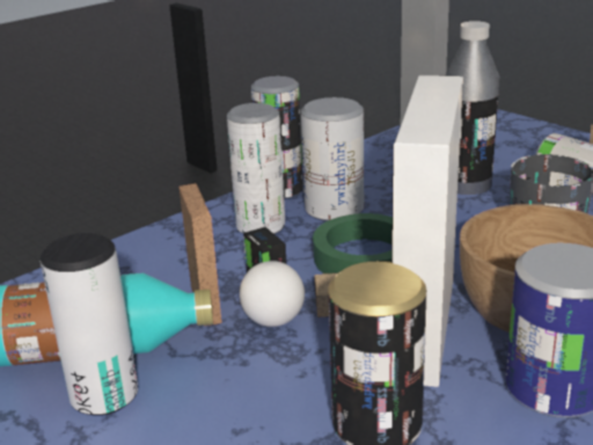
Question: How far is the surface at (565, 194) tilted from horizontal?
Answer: Approx. 89°.

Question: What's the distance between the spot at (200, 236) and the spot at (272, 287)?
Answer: Approx. 74mm.

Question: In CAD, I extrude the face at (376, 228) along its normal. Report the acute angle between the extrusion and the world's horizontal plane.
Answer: Approx. 0°.

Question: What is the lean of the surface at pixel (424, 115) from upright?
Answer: Approx. 90°.

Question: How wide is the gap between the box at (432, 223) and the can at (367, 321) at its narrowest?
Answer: Approx. 19mm.

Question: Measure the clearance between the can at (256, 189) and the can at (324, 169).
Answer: Approx. 29mm.

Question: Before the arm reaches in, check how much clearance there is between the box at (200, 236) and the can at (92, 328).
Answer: Approx. 89mm.

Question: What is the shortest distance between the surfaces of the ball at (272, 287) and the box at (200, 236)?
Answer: Approx. 18mm.

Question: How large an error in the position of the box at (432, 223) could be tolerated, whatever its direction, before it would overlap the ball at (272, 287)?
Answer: Approx. 86mm.

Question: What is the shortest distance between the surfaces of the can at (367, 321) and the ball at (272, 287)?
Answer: Approx. 102mm.

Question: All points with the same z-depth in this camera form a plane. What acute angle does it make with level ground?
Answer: Approx. 63°.

